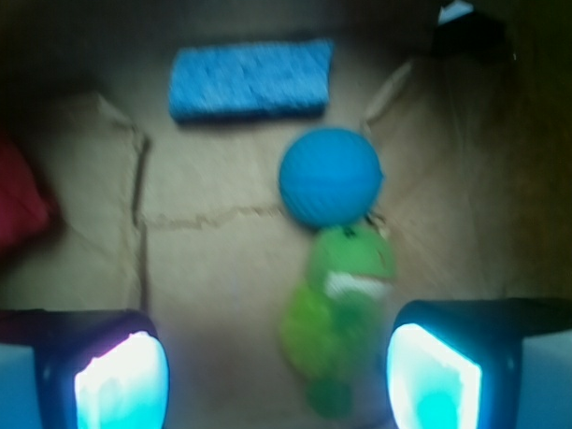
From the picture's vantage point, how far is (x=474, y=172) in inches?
5.74

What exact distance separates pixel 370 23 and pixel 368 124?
4.7 centimetres

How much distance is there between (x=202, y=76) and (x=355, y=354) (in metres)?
0.119

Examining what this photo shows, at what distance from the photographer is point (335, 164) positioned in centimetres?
10.7

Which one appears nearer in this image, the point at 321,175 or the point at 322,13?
the point at 321,175

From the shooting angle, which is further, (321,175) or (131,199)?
(131,199)

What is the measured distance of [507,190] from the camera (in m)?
0.139

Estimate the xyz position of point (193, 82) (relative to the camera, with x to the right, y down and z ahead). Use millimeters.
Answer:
(-36, -52, 118)

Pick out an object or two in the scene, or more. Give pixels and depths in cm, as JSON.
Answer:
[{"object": "blue ball", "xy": [332, 178], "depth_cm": 10.7}, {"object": "green animal", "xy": [341, 312], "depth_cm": 10.5}, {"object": "red cloth", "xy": [10, 194], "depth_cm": 9.4}, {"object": "flat blue sponge", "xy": [250, 78], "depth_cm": 12.2}]

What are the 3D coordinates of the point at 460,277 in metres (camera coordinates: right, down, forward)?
(0.082, 0.029, 0.145)

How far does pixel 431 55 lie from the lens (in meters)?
0.143

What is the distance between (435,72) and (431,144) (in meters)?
0.033

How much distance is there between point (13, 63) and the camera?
0.373 feet

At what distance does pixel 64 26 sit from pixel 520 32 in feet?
0.548

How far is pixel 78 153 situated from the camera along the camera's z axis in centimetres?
12.6

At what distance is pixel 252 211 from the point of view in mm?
139

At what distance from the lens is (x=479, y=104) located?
0.139m
